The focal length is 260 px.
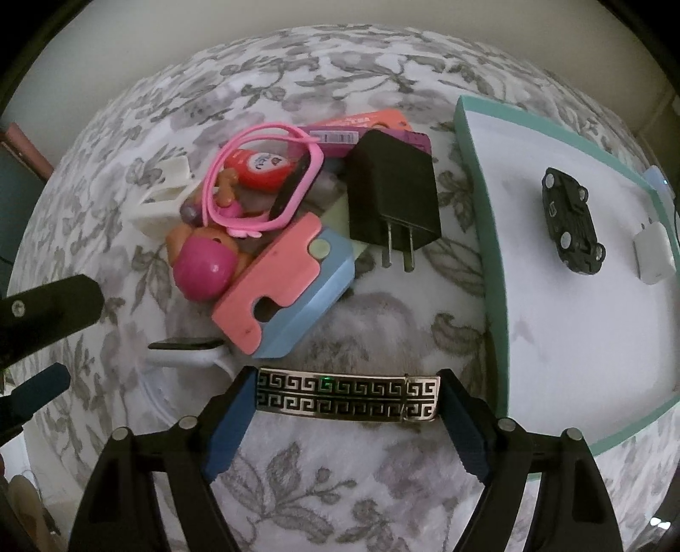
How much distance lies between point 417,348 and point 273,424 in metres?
0.082

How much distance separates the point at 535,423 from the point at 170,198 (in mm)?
256

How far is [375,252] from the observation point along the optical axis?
137mm

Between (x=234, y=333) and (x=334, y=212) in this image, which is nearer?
(x=234, y=333)

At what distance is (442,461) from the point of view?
0.349ft

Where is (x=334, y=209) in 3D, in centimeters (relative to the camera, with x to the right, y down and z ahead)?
(-0.5, -4.6, 13.0)

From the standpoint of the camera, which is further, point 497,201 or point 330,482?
point 497,201

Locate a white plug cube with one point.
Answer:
(655, 254)

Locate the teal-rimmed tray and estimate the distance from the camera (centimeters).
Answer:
(480,221), 12.7 centimeters

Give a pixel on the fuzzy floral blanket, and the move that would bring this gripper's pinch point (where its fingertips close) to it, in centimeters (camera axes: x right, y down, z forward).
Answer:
[322,480], offset (-1.2, 5.4, -2.1)

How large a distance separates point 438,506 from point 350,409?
0.078 m

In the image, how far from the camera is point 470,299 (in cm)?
12.7

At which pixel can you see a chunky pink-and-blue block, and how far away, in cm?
(289, 292), 11.3 cm

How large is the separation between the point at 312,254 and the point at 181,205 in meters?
0.086

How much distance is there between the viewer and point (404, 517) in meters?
0.098

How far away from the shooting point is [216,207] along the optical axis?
124 mm

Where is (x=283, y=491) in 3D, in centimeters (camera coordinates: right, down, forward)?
(-3.2, 10.0, 10.7)

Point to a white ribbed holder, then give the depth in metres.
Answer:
[163, 199], 0.133 metres

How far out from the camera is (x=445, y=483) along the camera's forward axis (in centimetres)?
10.2

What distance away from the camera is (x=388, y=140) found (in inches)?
4.39

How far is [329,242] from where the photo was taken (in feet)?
0.397

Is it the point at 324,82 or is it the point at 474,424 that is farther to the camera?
the point at 324,82

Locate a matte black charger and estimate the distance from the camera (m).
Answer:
(391,195), 0.107 m
